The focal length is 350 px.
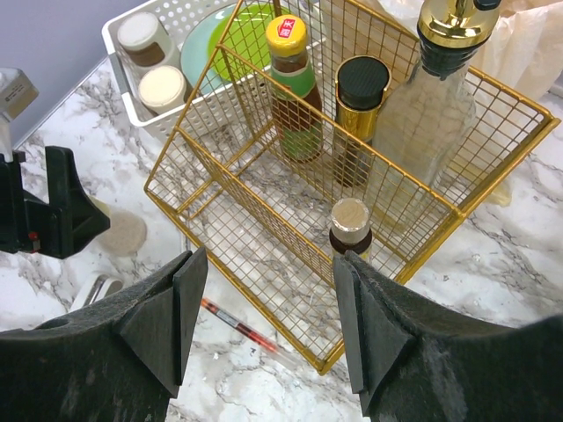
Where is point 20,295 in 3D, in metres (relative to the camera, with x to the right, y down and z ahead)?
(-0.373, 0.116, 0.481)

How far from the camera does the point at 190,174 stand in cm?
50.3

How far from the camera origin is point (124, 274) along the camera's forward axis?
468mm

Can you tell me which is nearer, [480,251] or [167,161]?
[480,251]

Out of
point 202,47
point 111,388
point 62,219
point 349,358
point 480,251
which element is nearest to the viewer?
point 111,388

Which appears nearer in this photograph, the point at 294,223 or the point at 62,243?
the point at 62,243

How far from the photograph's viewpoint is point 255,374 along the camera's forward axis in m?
0.40

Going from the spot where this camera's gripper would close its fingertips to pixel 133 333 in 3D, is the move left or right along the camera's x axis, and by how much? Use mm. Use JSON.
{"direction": "left", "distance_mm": 28}

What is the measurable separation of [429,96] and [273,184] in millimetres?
293

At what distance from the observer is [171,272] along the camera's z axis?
113 millimetres

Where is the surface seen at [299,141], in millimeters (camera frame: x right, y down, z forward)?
(17, -80, 380)

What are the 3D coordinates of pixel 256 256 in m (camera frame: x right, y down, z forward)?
(-0.036, 0.055, 0.448)

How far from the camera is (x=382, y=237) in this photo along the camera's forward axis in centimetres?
42.4

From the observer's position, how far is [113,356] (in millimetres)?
69

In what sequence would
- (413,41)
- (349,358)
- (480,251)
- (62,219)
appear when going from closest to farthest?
1. (349,358)
2. (413,41)
3. (62,219)
4. (480,251)

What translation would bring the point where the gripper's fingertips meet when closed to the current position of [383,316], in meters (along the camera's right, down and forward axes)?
(0.029, 0.004, -0.069)

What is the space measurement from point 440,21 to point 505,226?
1.106 feet

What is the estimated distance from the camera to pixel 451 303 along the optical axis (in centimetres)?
39.6

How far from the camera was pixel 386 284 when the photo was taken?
10.0 cm

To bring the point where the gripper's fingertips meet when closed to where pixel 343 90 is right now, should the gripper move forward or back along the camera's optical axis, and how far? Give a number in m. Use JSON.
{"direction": "forward", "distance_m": 0.117}

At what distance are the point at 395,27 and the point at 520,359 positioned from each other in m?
0.25

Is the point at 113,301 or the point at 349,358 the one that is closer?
the point at 113,301

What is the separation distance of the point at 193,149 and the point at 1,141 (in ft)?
0.53

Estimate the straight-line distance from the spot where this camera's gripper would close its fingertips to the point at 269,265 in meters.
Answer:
0.30

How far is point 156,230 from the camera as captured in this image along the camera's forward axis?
0.48 meters

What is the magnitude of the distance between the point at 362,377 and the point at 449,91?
0.17 meters

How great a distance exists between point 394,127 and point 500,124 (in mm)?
72
